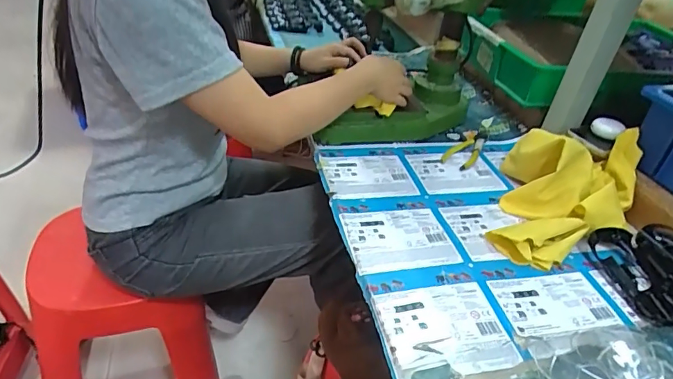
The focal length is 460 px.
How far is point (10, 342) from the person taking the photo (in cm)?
103.7

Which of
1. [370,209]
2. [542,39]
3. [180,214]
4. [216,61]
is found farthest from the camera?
[542,39]

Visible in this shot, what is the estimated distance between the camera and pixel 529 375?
443 mm

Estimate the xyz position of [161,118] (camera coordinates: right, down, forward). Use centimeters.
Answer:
(-23.7, -9.6, 61.5)

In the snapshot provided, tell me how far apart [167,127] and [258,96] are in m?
0.14

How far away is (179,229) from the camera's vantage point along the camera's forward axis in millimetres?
714

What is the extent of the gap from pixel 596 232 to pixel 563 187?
2.91 inches

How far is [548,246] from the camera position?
0.59 meters

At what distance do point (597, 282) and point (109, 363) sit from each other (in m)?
1.20

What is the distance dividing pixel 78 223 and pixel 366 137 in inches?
22.60

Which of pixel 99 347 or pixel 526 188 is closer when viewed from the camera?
pixel 526 188

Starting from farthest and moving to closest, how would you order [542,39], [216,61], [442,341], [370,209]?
1. [542,39]
2. [370,209]
3. [216,61]
4. [442,341]

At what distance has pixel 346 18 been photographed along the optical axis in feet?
5.32

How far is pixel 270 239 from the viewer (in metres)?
0.74

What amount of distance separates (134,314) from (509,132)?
30.28 inches

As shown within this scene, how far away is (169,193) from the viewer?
70.0 cm

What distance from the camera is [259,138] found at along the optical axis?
0.61 metres

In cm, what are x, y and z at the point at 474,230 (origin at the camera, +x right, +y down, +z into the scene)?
(19.0, 5.6, 62.6)

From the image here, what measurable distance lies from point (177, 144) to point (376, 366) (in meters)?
0.43

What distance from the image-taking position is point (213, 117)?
57.9cm

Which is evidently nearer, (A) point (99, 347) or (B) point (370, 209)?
(B) point (370, 209)

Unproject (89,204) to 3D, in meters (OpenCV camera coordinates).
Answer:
(-0.370, 0.022, 0.681)

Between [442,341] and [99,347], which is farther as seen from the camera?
[99,347]
